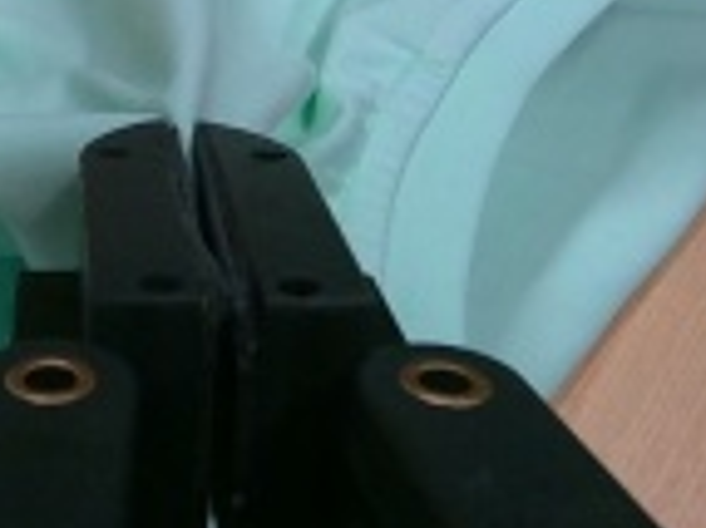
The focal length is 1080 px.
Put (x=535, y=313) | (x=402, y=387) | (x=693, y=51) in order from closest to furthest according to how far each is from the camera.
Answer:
(x=402, y=387), (x=535, y=313), (x=693, y=51)

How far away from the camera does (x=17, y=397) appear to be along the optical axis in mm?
72

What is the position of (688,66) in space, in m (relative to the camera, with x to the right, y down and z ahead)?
(0.069, -0.043, 0.250)

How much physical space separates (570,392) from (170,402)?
0.433 feet

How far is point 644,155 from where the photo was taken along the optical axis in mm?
235

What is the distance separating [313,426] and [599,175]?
15.5 cm

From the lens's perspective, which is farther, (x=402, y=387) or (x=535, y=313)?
(x=535, y=313)

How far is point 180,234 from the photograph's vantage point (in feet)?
0.305

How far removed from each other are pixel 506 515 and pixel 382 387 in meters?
0.014

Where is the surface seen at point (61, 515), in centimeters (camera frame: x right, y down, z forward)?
(-1.7, 1.5, 6.2)

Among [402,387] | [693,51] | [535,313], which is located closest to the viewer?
[402,387]

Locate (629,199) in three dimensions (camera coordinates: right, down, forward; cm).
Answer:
(5.2, -1.3, 22.8)

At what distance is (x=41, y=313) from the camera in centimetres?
9.4

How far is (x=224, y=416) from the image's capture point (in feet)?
0.291

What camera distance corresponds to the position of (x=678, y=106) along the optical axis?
244 millimetres

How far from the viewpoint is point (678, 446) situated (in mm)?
205

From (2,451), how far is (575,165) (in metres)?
0.177

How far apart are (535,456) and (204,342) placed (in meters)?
0.026

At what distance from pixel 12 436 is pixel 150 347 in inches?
0.68

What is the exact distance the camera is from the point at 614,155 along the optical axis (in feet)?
0.764

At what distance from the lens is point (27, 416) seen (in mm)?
70
